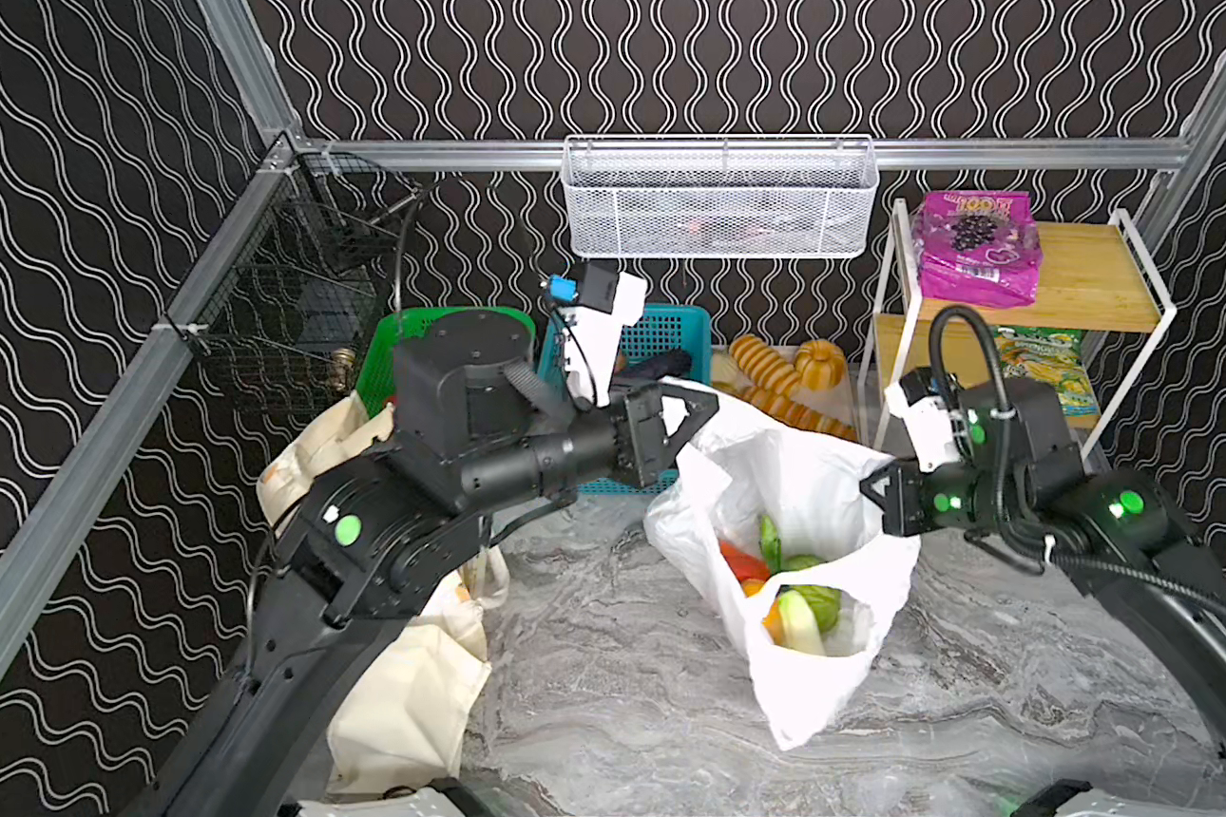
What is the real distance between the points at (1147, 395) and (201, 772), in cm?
118.4
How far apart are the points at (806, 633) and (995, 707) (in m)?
0.279
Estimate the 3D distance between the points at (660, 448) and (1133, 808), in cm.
50.2
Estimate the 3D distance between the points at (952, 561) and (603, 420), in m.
0.708
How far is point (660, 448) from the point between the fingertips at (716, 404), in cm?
6.6
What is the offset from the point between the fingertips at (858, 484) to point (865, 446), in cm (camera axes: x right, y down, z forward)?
-0.9, -3.9, -6.6
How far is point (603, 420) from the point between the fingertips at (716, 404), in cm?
10.8
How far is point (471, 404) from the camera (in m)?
0.378
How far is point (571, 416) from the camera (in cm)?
45.5
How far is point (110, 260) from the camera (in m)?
0.665
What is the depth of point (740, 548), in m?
0.894
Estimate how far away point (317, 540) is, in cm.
37.6
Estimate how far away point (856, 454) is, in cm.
66.0
